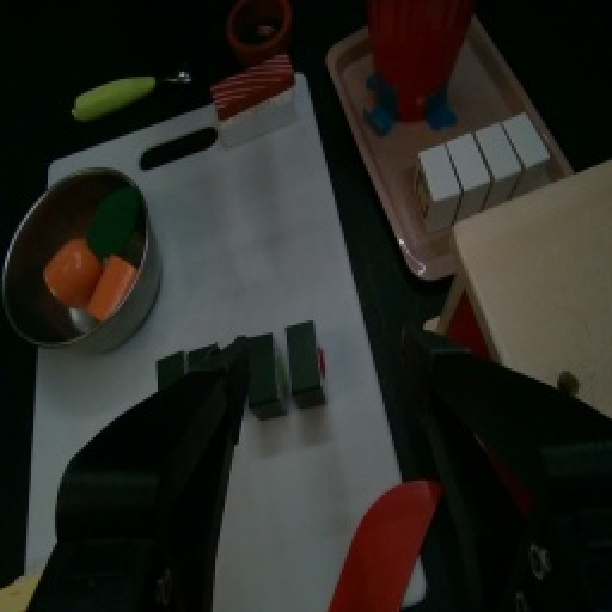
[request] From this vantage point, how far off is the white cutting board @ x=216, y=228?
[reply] 13.7 inches.
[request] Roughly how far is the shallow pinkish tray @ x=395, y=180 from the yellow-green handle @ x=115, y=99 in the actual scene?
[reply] 12.2 inches.
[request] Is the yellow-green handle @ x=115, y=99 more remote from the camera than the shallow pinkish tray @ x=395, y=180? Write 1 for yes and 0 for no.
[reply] 1
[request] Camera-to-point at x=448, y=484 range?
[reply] 4.4 inches.
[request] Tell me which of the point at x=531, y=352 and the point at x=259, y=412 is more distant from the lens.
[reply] The point at x=259, y=412.
